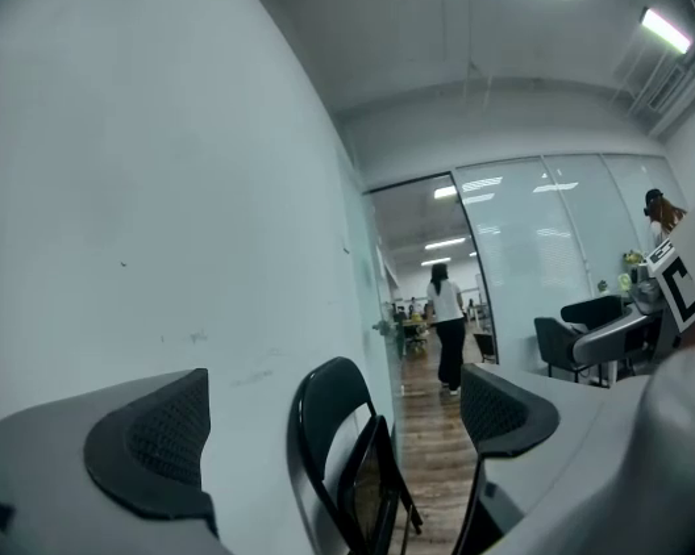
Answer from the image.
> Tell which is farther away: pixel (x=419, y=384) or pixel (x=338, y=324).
Pixel (x=419, y=384).
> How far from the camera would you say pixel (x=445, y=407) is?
1.75 m.
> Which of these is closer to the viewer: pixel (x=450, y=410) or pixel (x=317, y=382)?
Pixel (x=317, y=382).
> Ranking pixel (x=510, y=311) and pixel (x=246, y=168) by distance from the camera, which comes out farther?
Pixel (x=510, y=311).
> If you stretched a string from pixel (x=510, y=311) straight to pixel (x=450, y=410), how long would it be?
1.10 m.
